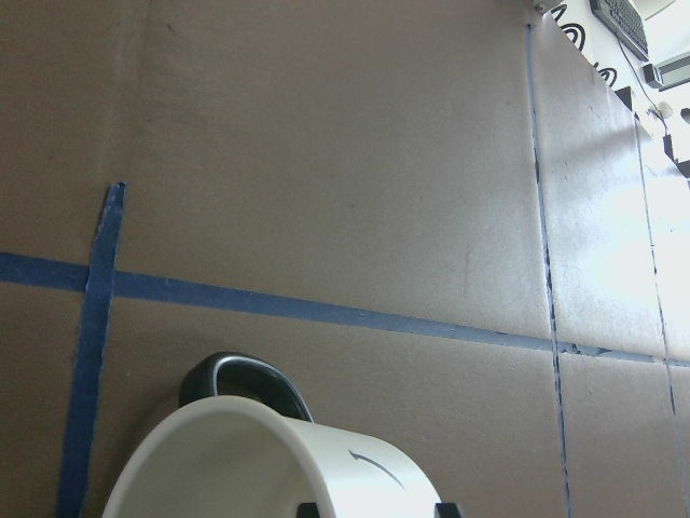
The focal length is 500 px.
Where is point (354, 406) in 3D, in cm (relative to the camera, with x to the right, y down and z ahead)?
(0.5, 7.8, 27.0)

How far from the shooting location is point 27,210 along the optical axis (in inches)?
6.92

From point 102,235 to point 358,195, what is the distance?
150 mm

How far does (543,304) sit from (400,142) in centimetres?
22.0

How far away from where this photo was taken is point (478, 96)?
1.406ft

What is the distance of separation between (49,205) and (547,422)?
1.320ft

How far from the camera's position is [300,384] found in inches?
9.72

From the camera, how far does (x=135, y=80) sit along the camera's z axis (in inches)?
8.33

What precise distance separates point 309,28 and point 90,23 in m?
0.13

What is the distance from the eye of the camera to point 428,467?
1.003 feet

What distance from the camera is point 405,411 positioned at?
0.30m

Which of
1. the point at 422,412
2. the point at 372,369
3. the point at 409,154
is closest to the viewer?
the point at 372,369

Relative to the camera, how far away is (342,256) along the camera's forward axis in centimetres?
28.2

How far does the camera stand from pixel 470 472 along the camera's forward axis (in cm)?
33.6

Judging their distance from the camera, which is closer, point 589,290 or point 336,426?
point 336,426

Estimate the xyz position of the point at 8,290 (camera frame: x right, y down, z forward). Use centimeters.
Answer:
(-11.3, 1.0, 16.8)

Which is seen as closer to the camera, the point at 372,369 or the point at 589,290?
the point at 372,369

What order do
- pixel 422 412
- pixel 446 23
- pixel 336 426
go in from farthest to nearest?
pixel 446 23 → pixel 422 412 → pixel 336 426

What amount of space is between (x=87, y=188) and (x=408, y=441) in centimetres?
21.9

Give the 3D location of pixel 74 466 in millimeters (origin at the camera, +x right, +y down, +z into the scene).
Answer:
(-94, 71, 173)

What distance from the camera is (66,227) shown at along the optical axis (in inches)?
7.24

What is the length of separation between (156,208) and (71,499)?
11.1 cm

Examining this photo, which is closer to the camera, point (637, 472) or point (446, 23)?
point (446, 23)
